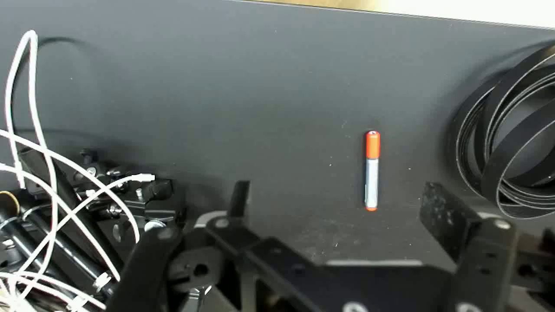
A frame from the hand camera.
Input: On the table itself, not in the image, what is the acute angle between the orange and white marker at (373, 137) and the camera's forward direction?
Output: 8°
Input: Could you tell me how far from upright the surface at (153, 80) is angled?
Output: 90°
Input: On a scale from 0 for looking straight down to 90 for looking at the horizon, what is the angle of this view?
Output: 26°
